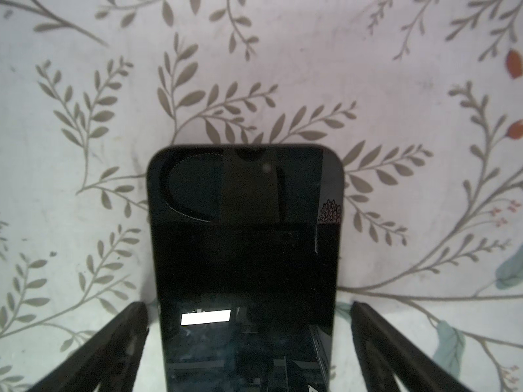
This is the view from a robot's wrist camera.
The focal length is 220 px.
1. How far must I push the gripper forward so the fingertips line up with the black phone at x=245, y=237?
approximately 0.3 in
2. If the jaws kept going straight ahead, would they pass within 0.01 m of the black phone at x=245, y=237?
no
